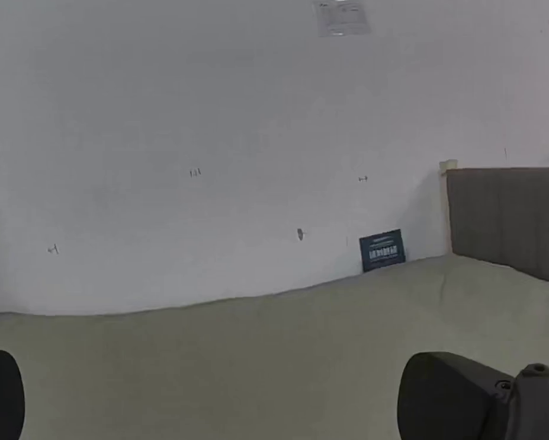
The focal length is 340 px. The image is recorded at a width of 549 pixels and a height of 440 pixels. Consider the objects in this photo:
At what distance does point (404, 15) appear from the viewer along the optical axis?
3.889 feet

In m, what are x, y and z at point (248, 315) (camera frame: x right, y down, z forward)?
(-0.073, 0.293, 1.007)

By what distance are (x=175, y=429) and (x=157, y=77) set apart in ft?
3.652

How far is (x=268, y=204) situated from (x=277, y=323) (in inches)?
17.71

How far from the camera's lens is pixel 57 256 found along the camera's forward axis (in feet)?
3.767

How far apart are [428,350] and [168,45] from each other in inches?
49.26

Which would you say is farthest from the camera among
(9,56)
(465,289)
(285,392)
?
(9,56)

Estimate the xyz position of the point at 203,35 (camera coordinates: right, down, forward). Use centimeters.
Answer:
(-24.8, -68.8, 111.1)

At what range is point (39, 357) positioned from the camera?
757mm

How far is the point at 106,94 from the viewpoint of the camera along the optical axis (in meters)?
1.096

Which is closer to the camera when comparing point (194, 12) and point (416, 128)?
point (194, 12)

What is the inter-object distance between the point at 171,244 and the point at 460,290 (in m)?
0.961

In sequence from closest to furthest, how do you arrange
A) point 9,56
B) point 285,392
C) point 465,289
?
1. point 285,392
2. point 465,289
3. point 9,56

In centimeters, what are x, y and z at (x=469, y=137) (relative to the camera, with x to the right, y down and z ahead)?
(84.2, -32.4, 126.8)

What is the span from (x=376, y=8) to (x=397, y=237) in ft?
3.015

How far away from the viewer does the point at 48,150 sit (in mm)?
1095

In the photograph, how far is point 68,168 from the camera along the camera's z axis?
111.3 centimetres

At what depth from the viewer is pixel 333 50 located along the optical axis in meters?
1.173

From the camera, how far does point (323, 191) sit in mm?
1228

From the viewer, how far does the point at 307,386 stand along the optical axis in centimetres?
60.6

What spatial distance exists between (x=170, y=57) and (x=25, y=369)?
114.6 centimetres

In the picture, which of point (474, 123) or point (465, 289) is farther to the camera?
point (474, 123)
